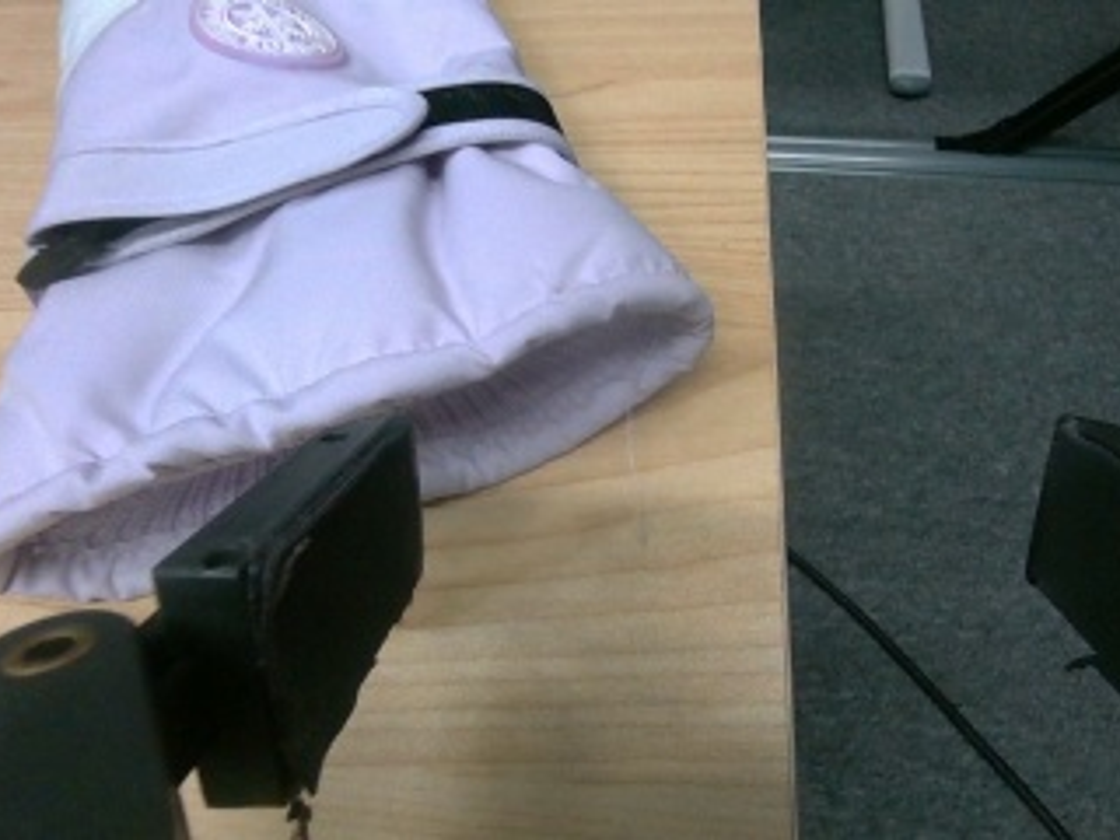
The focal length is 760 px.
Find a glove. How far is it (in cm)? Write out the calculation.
Position in the image: (337, 250)
Opposite edges: (36, 299), (705, 299)
Size in pixels = 705 - 36 = 669 px
Real size ≈ 10.9 cm
Distance from the camera = focal length · real size / size in pixels = 760 · 10.9 / 669 = 12.4 cm
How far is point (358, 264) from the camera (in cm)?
12.0
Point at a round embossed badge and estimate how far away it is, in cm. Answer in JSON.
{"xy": [271, 33], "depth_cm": 15.7}
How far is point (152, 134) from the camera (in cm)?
14.1
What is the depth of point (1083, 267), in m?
1.047
